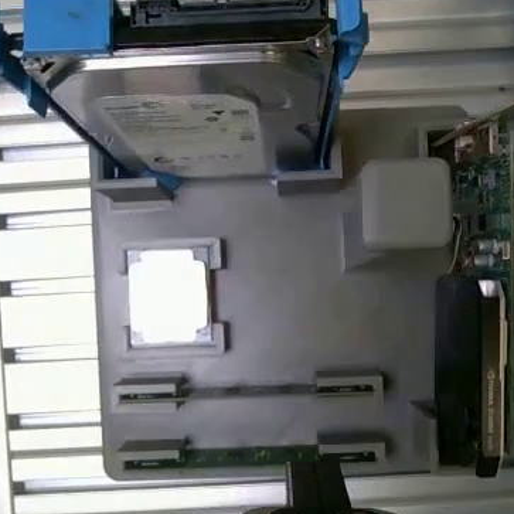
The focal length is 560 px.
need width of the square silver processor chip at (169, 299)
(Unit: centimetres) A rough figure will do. I'd put it at 4 cm.
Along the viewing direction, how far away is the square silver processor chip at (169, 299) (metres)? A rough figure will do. I'd estimate 0.31 m.
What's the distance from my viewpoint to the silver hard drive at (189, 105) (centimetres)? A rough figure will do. Its depth is about 21 cm.
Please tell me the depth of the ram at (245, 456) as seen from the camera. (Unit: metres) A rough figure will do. That's 0.32 m.
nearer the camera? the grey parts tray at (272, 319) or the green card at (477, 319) That would be the green card.
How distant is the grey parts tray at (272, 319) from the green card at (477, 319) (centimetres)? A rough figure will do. 12 cm or so.
